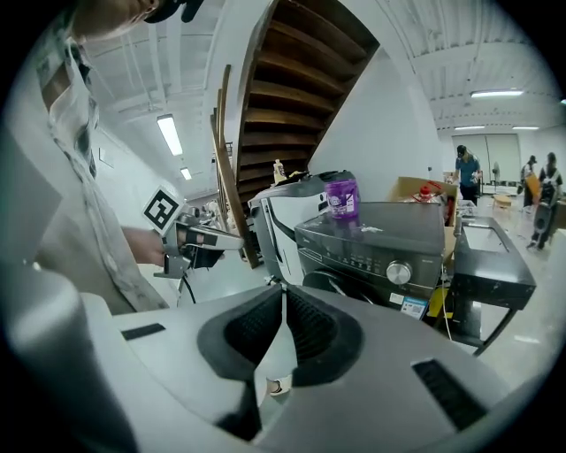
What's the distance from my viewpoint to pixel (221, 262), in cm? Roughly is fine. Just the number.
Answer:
251
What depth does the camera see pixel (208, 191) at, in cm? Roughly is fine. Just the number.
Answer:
424
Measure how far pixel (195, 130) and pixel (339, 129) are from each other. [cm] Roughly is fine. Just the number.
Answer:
265
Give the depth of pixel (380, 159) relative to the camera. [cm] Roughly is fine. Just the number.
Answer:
132
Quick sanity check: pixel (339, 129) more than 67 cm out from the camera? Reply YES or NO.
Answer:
YES
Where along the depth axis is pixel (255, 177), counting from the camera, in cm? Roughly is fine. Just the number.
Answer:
200
